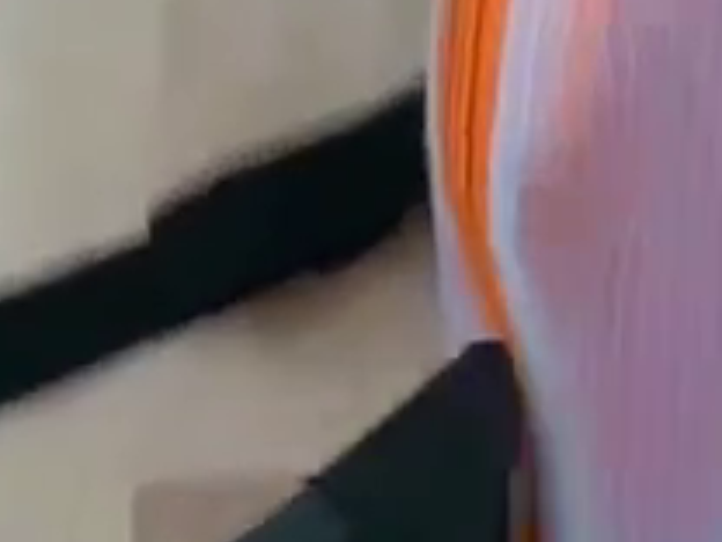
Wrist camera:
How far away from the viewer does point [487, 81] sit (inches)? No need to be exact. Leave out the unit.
4
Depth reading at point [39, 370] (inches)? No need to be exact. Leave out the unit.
10
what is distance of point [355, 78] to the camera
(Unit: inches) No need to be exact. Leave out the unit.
11
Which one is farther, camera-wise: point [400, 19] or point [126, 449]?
point [400, 19]
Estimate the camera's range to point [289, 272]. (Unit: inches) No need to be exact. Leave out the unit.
10
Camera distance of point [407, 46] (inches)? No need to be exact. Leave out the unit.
11
